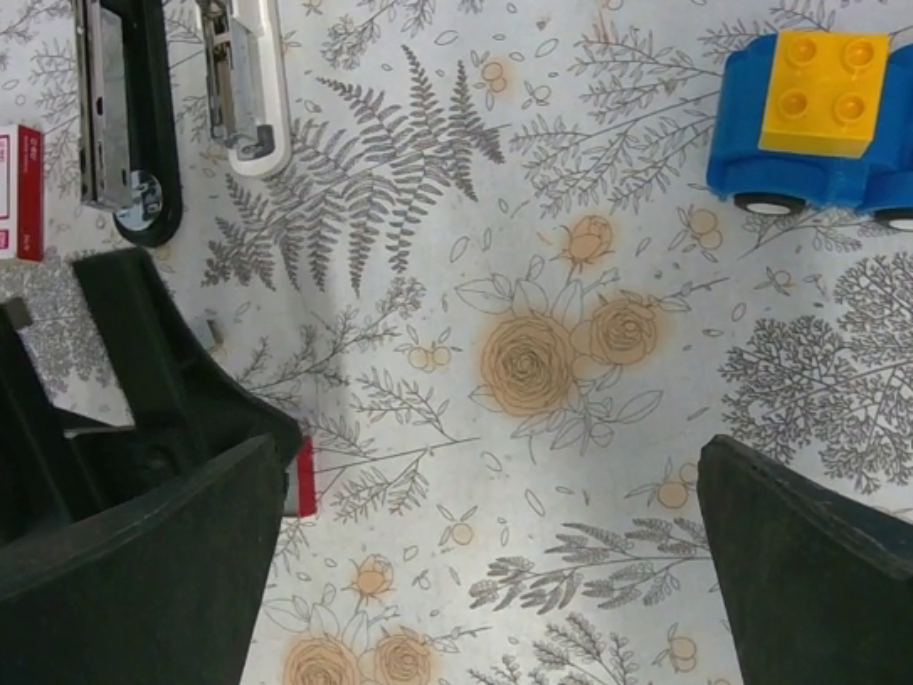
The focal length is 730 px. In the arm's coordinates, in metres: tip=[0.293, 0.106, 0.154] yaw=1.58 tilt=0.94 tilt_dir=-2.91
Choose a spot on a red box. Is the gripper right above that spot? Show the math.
Red box: at (2, 233)
Spot straight below the gripper: (604, 418)
Gap right in the image ≈ -0.297 m
Gap up in the image ≈ 0.092 m
Image right, in the arm's axes = (cos(yaw), sin(yaw)) = (cos(1.58), sin(1.58)) = (-0.009, 1.000)
Image up, in the arm's axes = (-sin(yaw), cos(yaw)) = (-1.000, -0.009)
Move = gap right * image right + gap up * image up = -0.297 * (-0.009, 1.000) + 0.092 * (-1.000, -0.009) = (-0.089, -0.298) m
Target = tip + move = (0.293, 0.106) + (-0.089, -0.298) = (0.204, -0.192) m
Distance to move = sqrt((-0.089)^2 + (-0.298)^2) = 0.311 m
Lined up (within 0.02 m)? 0.311 >= 0.02, so no
